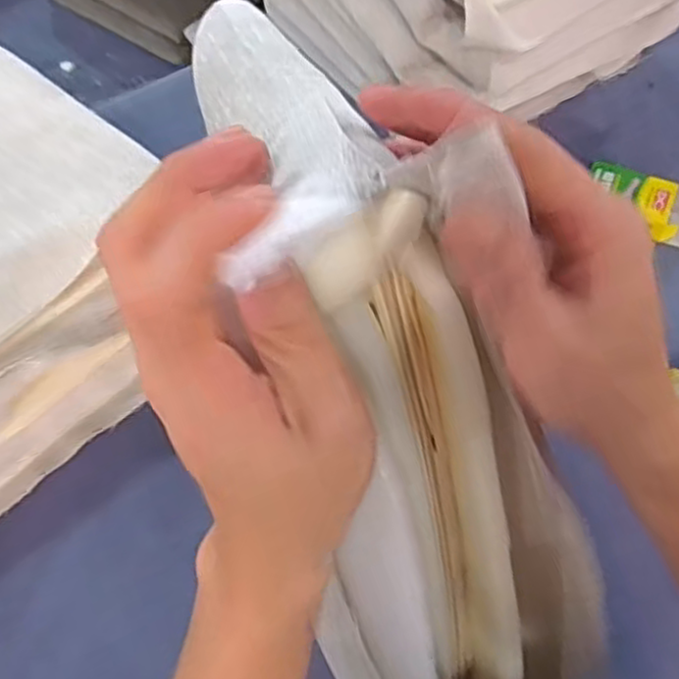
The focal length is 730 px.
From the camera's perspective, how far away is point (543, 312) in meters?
0.225

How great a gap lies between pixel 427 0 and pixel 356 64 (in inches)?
8.67

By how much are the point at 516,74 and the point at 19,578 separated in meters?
0.671

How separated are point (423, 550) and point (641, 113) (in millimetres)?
879

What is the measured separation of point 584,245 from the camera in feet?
0.760

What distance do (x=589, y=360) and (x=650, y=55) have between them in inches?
40.14

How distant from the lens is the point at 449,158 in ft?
0.682

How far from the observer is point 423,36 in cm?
69.6

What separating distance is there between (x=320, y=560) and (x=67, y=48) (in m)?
1.321

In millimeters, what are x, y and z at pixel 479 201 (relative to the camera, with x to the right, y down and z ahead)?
(43, -41, 214)

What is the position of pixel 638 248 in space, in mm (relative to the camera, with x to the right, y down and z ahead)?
(101, -31, 235)

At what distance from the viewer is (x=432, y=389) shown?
0.295 metres

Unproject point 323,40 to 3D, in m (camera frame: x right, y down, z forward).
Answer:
(-0.017, -0.392, 0.945)

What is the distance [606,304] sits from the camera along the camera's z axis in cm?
23.1

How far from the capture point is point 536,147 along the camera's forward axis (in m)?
0.230

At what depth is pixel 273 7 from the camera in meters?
1.051

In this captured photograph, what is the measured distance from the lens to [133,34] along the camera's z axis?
132.3 cm
